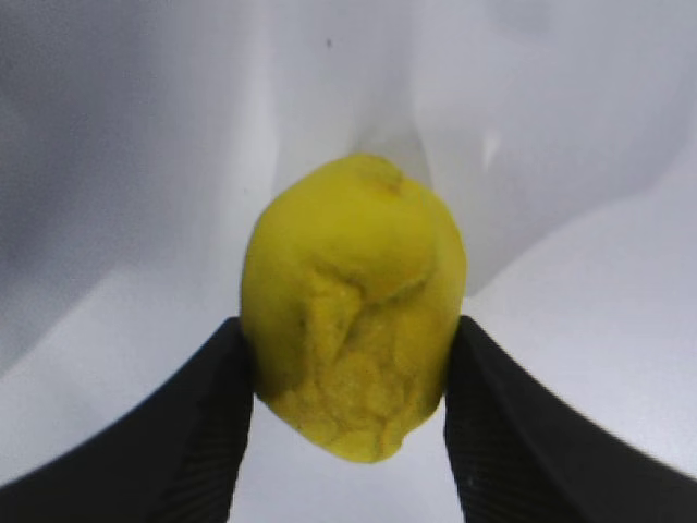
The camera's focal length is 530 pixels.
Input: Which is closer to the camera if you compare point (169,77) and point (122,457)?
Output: point (122,457)
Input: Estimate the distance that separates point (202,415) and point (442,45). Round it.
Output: approx. 9 cm
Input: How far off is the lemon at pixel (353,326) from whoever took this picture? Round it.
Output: approx. 10 cm
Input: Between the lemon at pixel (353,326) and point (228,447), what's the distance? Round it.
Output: approx. 3 cm
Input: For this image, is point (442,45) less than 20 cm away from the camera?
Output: yes
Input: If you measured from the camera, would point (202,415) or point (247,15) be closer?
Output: point (202,415)
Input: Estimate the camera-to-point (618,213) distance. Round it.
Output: approx. 12 cm
